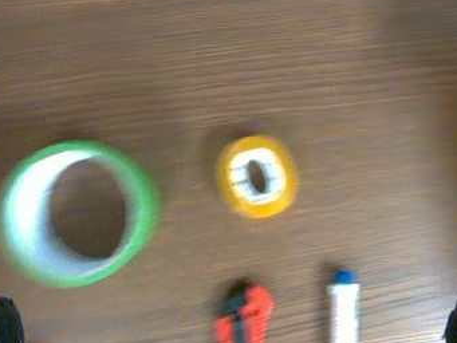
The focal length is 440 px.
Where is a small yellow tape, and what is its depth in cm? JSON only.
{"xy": [257, 202], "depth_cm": 30.7}
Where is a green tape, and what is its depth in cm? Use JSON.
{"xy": [46, 259], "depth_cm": 28.4}
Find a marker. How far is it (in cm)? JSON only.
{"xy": [343, 290], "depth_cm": 31.0}
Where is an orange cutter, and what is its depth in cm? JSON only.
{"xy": [243, 323], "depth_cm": 30.8}
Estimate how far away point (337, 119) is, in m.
0.33
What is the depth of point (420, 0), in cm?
34.1
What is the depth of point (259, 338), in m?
0.31
